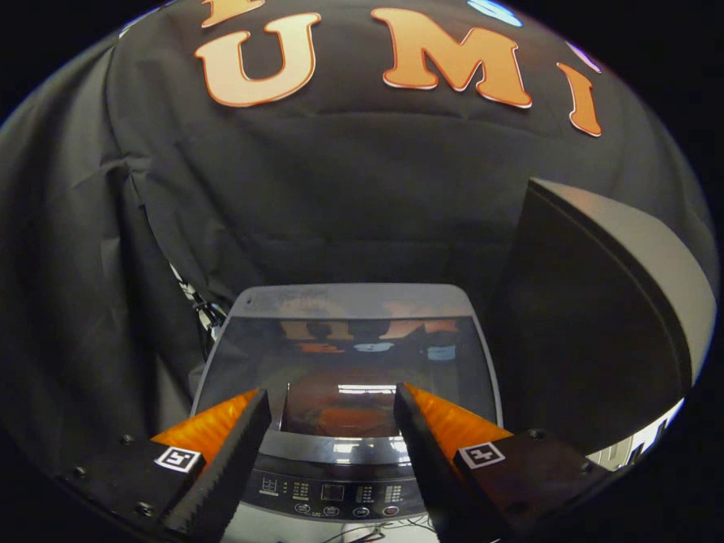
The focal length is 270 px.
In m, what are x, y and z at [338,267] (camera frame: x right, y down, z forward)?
(-0.068, -0.015, 0.776)

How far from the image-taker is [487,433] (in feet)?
0.275

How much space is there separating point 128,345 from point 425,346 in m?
0.802

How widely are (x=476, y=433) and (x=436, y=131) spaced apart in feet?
2.051

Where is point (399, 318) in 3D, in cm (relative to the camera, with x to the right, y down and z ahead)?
(5.3, 7.5, 36.3)

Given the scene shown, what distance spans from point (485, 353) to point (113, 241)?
852 millimetres

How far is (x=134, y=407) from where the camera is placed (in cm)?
49.7

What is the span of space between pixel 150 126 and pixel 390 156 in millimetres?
662

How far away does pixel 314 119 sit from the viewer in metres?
0.506

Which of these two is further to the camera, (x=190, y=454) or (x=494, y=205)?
(x=494, y=205)

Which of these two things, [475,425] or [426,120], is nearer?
[475,425]

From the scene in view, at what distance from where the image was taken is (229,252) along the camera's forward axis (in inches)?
30.18

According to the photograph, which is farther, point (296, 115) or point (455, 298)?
point (296, 115)

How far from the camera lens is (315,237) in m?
0.716

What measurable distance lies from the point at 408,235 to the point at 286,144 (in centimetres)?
40.6

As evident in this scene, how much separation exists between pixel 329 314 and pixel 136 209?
0.644 metres

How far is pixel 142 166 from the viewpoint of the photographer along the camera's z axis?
0.473m

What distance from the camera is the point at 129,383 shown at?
505mm

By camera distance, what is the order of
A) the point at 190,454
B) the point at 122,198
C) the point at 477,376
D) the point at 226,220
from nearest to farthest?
the point at 190,454, the point at 477,376, the point at 122,198, the point at 226,220

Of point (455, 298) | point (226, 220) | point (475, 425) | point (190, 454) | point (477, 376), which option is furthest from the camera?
point (226, 220)

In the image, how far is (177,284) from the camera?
709 millimetres

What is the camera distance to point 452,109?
1.525 ft

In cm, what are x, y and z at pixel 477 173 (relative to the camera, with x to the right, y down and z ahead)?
(28.5, -27.7, 56.5)
